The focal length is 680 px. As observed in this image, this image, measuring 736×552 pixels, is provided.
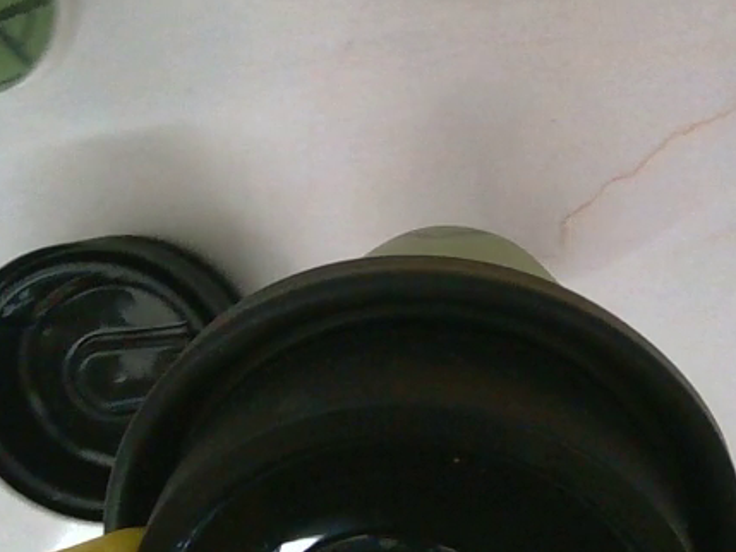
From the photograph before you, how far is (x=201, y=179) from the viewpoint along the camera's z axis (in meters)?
0.242

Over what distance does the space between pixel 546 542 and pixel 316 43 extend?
19.1 centimetres

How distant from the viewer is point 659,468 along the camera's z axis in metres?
0.075

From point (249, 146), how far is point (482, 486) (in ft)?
0.615

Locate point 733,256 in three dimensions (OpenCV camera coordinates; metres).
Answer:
(0.124, -0.007, 0.219)

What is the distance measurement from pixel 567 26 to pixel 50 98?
0.173 meters

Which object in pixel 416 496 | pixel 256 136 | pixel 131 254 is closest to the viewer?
pixel 416 496

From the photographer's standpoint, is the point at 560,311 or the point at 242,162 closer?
the point at 560,311

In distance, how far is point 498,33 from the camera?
0.217 metres

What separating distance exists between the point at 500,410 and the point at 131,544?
5.2 centimetres

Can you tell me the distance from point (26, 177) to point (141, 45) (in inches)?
2.50

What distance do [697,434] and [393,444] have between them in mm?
38

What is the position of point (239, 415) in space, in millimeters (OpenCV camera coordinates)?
(-15, 16, 78)

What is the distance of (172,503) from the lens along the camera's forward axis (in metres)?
0.075

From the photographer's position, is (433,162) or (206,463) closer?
(206,463)

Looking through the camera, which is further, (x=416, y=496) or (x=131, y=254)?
(x=131, y=254)

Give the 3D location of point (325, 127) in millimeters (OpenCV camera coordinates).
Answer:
(-14, -49, 231)

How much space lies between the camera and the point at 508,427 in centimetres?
6.7

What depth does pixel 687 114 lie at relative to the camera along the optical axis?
213 mm

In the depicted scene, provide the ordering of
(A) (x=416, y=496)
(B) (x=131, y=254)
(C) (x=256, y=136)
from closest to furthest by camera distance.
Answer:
(A) (x=416, y=496)
(B) (x=131, y=254)
(C) (x=256, y=136)

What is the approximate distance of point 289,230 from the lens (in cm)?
24.1

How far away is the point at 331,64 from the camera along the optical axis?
0.744ft

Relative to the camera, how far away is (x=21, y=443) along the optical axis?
0.732ft
